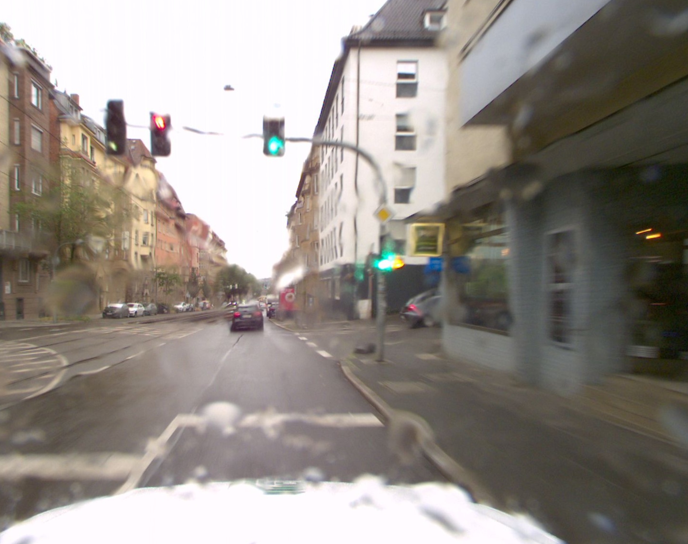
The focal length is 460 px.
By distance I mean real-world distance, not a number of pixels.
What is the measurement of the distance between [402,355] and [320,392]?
15.5 ft

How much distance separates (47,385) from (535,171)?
8.93 meters

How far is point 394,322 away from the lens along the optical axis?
2365 cm

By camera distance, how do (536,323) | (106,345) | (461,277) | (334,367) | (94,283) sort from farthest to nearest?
(94,283)
(106,345)
(461,277)
(334,367)
(536,323)

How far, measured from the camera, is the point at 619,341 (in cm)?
714

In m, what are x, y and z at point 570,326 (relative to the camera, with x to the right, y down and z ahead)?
(3.15, 0.82, 7.37)

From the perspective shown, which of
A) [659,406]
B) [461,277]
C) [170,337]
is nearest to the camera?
[659,406]

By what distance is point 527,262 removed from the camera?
8.25m

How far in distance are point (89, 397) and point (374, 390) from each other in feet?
15.3

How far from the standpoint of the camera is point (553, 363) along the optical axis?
7.80 m

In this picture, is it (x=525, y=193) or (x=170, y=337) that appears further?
(x=170, y=337)

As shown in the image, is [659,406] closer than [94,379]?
Yes

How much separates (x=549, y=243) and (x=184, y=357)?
8.93 meters

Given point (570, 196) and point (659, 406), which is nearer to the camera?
point (659, 406)

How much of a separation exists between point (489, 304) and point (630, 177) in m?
3.49

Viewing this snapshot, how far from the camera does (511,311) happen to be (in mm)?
8319

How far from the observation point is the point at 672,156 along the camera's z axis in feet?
23.1

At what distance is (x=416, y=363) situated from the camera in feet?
36.3

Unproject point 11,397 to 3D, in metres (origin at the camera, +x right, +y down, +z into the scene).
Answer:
(-5.38, 1.99, 6.56)

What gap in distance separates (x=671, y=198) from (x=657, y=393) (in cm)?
262

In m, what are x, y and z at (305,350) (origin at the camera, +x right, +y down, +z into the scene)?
(-1.29, 2.41, 14.22)

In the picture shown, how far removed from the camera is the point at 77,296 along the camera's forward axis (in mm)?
40410

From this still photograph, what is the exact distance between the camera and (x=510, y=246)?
8277 millimetres
